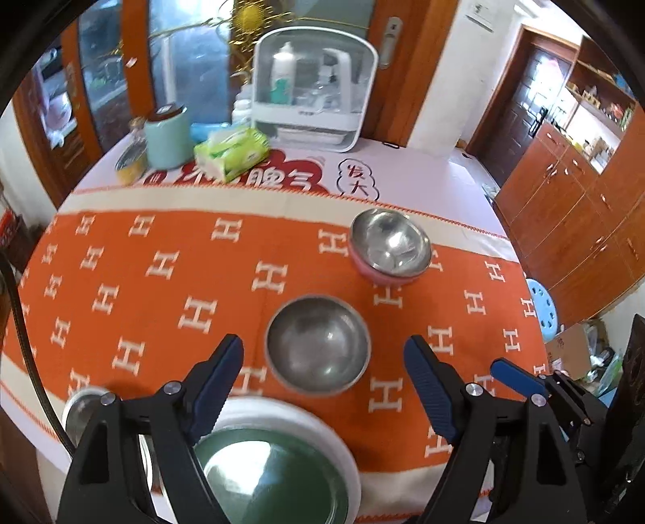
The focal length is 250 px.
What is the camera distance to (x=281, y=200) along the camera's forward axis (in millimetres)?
427

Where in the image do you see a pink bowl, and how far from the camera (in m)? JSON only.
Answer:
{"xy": [389, 246], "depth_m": 0.359}

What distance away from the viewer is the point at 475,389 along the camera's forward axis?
0.069 m

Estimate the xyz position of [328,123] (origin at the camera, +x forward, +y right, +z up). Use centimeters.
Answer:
(46.3, 1.6, 32.1)

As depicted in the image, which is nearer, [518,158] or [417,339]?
[417,339]

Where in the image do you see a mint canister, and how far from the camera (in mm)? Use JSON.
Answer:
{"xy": [167, 134], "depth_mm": 374}

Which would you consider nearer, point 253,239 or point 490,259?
point 253,239

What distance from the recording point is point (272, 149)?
521 millimetres

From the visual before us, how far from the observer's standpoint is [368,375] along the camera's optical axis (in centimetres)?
28.8

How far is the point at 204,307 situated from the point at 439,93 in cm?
73.2

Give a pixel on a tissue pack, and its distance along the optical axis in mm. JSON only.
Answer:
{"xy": [231, 151], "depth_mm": 406}

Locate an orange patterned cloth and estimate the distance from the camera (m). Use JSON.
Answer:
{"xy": [141, 282], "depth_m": 0.301}

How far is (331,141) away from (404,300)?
40.0 cm

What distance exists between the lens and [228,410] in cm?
22.6

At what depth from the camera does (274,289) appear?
33.3 centimetres

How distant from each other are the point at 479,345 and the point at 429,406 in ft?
1.093

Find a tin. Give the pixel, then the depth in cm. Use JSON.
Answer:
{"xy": [131, 161], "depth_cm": 38.6}

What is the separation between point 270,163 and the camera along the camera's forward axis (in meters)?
0.490

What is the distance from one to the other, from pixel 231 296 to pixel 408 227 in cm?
27.1

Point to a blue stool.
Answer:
[544,310]

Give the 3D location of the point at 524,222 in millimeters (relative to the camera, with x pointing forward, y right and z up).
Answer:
(1470, 1637, 412)

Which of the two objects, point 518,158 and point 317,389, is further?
point 518,158

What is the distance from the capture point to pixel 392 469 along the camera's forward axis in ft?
0.732
